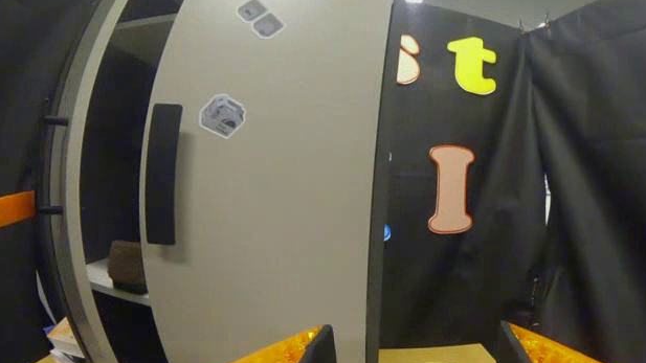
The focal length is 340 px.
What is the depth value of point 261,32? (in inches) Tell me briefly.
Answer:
In camera coordinates, point 261,32 has a depth of 12.9 in.
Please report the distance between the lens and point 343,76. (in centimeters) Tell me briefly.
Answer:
The camera is separated from point 343,76 by 35.5 cm.
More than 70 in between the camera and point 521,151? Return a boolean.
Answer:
false
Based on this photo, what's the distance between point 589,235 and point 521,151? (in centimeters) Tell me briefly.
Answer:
The straight-line distance between point 589,235 and point 521,151 is 42.1 cm.
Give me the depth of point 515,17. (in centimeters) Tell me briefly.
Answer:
The depth of point 515,17 is 110.2 cm.
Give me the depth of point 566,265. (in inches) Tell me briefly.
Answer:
Point 566,265 is at a depth of 30.7 in.
